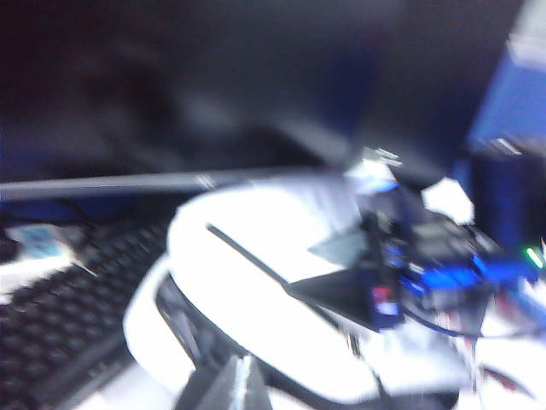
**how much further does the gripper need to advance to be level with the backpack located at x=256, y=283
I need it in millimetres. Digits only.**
247

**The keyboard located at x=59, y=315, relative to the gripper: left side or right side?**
left

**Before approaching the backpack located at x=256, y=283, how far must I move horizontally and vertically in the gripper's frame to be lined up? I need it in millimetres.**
left 18, down 185

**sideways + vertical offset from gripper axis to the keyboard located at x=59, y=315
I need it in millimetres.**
left 206, down 195

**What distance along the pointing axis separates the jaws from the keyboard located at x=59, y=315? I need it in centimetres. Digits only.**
21.1

